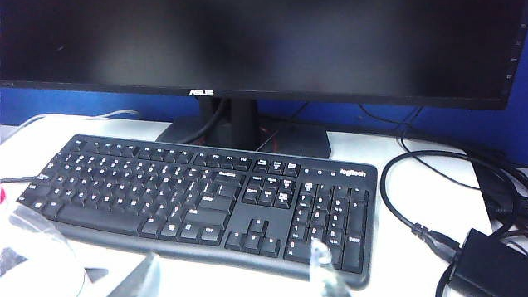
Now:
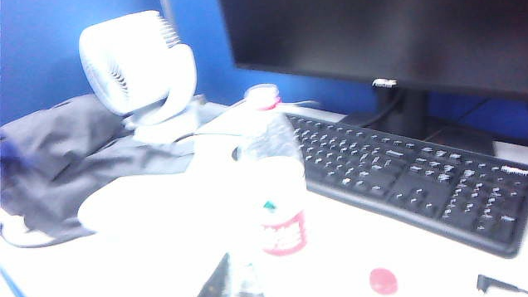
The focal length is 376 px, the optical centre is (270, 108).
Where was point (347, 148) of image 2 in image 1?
[169, 177]
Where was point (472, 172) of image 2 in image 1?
[311, 184]
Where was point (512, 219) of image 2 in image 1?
[358, 239]
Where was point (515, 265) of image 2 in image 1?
[368, 294]
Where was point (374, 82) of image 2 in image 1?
[192, 92]
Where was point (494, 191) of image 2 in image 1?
[335, 205]
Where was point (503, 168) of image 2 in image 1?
[340, 173]
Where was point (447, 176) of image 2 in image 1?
[285, 195]
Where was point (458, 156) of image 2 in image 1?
[294, 166]
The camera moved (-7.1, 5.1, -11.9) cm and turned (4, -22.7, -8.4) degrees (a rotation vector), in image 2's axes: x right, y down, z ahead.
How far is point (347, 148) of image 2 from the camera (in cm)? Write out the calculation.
Match in image 1: (169, 177)
Lens distortion: small
Without the rotation = (169, 177) rotated by (-4, 22.7, 8.4) degrees = (309, 198)
Shift in y = 198 - 148 = 50 px
Pixels from centre = 198 - 108 = 90 px
Depth = (focal length · move down - pixels from centre · move ahead) / shift = (376 · 5.1 - 90 · (-11.9)) / 50 = (1917.6 - (-1071)) / 50 = 2988.6 / 50 = 59.8 cm
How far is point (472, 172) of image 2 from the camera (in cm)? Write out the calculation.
Match in image 1: (311, 184)
Lens distortion: small
Without the rotation = (311, 184) rotated by (-4, 22.7, 8.4) degrees = (463, 242)
Shift in y = 242 - 172 = 70 px
Pixels from centre = 242 - 108 = 134 px
Depth = (focal length · move down - pixels from centre · move ahead) / shift = (376 · 5.1 - 134 · (-11.9)) / 70 = (1917.6 - (-1594.6)) / 70 = 3512.2 / 70 = 50.2 cm
